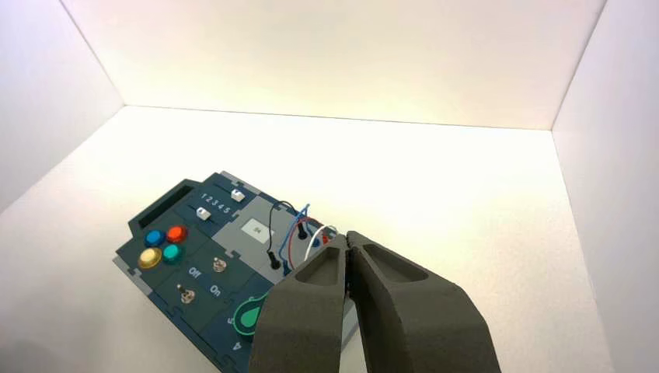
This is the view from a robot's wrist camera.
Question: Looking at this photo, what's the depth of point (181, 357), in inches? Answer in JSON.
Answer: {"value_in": 18.1}

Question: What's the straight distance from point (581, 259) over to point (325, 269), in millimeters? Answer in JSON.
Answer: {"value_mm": 541}

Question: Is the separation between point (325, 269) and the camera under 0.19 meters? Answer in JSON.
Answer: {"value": true}

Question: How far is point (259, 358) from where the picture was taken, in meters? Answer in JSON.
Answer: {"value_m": 0.069}

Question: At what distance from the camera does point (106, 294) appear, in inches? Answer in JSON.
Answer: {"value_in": 21.4}

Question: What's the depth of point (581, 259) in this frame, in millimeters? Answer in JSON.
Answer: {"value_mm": 478}

